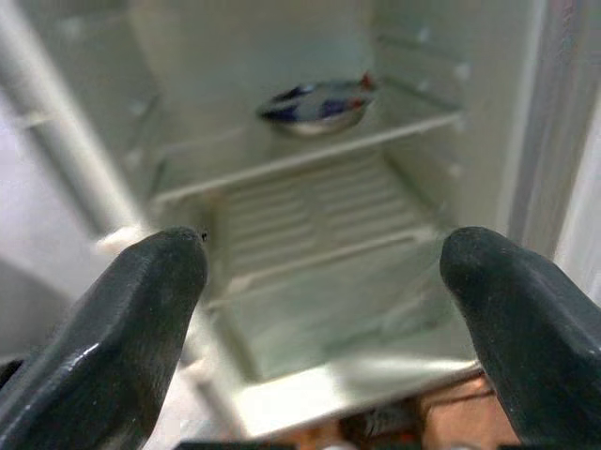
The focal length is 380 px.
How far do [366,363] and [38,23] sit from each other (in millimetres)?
620

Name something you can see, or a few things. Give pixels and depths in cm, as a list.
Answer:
- bowl [315, 104]: 49.1 cm

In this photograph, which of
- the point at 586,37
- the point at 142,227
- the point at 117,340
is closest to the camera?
the point at 117,340

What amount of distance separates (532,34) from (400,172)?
0.340 m

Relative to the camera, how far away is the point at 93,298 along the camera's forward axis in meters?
0.064

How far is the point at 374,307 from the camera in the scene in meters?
0.622

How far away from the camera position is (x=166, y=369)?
7.9 centimetres

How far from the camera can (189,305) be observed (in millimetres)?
92

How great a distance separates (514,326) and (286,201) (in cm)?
58.6

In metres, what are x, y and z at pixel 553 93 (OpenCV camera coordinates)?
(0.223, -0.118, 0.332)

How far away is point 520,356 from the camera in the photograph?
7.1cm

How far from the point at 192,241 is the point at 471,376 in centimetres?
68.6

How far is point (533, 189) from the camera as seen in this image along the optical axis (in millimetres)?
388

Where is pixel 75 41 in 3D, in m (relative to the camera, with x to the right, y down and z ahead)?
(-0.194, -0.160, 0.326)

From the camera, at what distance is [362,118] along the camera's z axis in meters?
0.469

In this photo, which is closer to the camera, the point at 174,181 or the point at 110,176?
the point at 110,176

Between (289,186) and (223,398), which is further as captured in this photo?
(289,186)

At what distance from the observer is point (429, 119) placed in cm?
44.9
